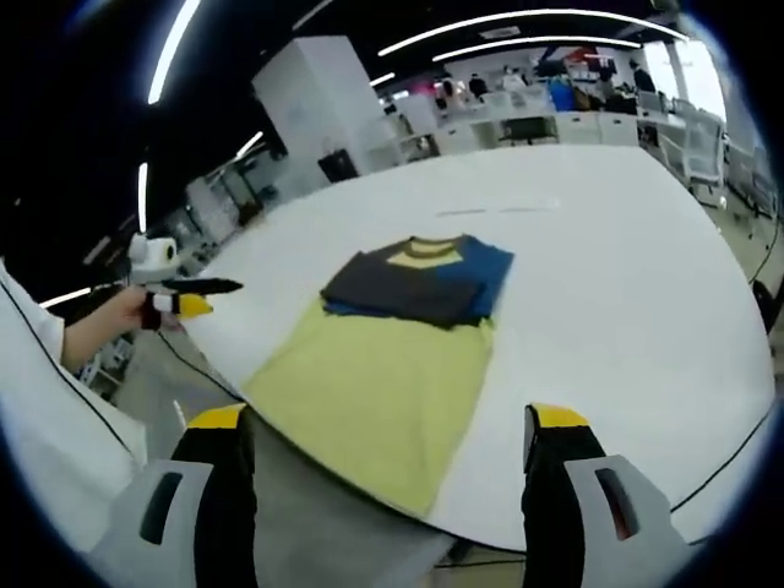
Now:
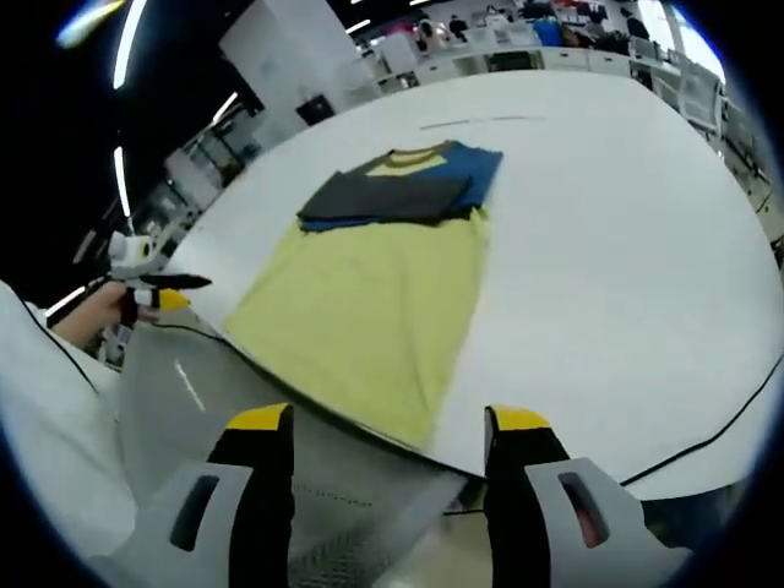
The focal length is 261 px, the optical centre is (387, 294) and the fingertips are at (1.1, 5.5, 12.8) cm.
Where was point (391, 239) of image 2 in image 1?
[407, 337]
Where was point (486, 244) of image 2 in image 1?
[492, 352]
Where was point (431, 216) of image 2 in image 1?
[445, 320]
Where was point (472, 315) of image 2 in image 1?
[472, 416]
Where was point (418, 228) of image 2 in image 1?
[432, 329]
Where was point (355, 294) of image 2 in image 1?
[374, 386]
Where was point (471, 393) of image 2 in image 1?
[466, 477]
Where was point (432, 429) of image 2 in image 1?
[433, 502]
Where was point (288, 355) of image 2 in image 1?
[310, 431]
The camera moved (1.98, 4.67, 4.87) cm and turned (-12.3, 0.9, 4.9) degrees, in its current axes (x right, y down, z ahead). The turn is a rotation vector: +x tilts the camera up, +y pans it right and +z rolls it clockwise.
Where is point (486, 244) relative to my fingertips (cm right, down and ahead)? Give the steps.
Match in image 1: (492, 352)
Lens distortion: too large to triangulate
Depth ~ 24.4 cm
Right of the camera ~ 9.9 cm
Down from the camera ~ -5.1 cm
Offset = (right, down, depth) - fingertips = (9.9, -5.1, 24.4) - (1.1, 5.5, 12.8) = (8.8, -10.6, 11.6) cm
Is that point where the fingertips would close? no
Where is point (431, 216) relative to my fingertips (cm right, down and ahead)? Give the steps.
Match in image 1: (445, 320)
Lens distortion: too large to triangulate
Depth ~ 29.4 cm
Right of the camera ~ 5.2 cm
Down from the camera ~ -9.3 cm
Offset = (right, down, depth) - fingertips = (5.2, -9.3, 29.4) - (1.1, 5.5, 12.8) = (4.1, -14.8, 16.6) cm
Is that point where the fingertips would close? no
